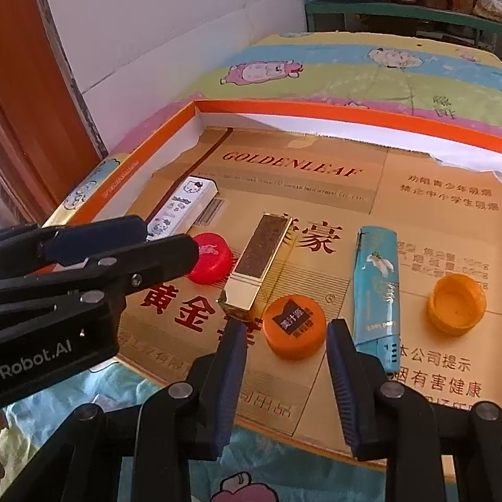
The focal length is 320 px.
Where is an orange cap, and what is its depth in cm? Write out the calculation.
Location: (293, 320)
Edge pixels: (291, 295), (298, 360)
Size in the image = sqrt((298 - 291)**2 + (360 - 295)**2) = 65 px
Real size ~ 3.1 cm
Depth = focal length * real size / size in the image = 320 * 3.1 / 65 = 15.3 cm
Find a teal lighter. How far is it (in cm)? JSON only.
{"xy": [377, 261], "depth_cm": 15.8}
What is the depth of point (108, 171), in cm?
27.6
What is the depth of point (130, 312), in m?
0.170
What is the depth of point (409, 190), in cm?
20.9
